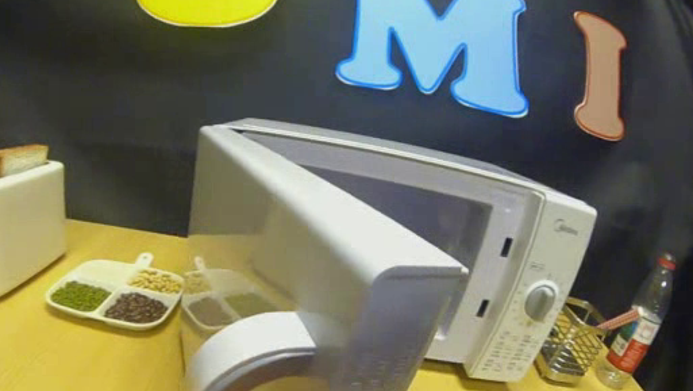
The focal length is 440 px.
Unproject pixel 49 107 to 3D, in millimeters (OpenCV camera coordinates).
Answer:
(-527, -217, 682)

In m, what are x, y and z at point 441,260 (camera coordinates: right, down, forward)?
(0.024, 0.017, 0.108)

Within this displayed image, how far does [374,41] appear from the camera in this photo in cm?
75.1

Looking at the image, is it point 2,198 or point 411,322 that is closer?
point 411,322

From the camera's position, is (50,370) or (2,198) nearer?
(50,370)

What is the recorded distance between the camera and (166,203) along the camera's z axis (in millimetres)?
750

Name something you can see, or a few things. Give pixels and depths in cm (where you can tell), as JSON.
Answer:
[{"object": "white microwave", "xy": [508, 245], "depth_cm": 41.5}, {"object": "small bottle", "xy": [649, 321]}, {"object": "wire basket", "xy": [569, 342]}]

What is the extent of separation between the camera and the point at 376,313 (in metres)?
0.101

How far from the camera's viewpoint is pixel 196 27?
0.710 m

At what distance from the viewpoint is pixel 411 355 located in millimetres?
110

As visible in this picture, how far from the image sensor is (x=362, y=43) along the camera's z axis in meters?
0.751

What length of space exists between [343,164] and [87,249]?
46.2 centimetres

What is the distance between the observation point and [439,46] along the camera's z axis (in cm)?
75.1

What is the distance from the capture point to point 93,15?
2.199ft

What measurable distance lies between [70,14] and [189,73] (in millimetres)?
277

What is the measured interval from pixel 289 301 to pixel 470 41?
2.501 ft

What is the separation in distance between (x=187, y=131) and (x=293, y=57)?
243 millimetres

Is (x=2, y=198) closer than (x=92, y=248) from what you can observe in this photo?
Yes
